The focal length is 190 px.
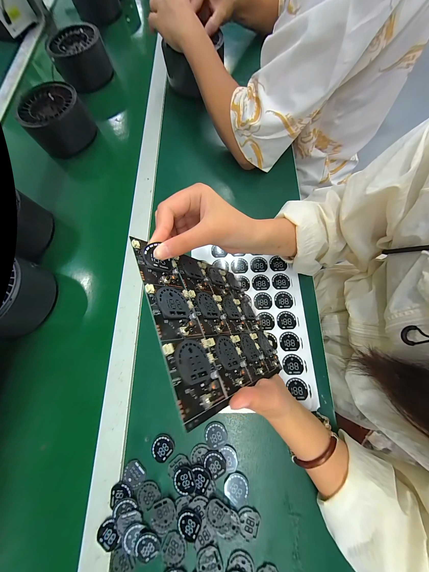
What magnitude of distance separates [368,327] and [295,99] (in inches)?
14.23

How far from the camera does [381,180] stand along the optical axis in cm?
21.4

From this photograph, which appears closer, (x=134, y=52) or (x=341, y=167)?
(x=341, y=167)

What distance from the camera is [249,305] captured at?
0.290 metres

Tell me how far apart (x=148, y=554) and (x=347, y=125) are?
80.7cm

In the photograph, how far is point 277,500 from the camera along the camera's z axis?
243 mm

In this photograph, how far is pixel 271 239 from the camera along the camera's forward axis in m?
0.234

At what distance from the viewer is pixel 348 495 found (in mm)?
189

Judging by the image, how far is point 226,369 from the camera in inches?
6.42

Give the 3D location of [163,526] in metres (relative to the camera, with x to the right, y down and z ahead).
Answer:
(-0.064, 0.306, 0.241)

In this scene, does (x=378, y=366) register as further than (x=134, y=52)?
No

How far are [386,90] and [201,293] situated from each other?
1.813 feet

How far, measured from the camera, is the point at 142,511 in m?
0.247

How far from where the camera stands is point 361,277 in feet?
1.016

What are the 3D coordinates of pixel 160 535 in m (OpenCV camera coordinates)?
(-0.069, 0.315, 0.240)

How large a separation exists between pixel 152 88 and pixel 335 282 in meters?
0.605

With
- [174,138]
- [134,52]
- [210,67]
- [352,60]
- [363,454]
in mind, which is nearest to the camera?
[363,454]

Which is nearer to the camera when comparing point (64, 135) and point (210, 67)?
point (210, 67)

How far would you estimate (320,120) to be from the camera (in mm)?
407

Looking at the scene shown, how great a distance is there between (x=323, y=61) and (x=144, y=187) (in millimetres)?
346

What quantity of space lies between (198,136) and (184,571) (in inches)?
28.83

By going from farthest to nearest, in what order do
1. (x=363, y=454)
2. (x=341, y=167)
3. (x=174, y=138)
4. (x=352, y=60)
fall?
(x=341, y=167)
(x=174, y=138)
(x=352, y=60)
(x=363, y=454)

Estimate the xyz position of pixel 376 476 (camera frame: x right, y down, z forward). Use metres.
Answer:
(0.167, 0.197, 0.196)
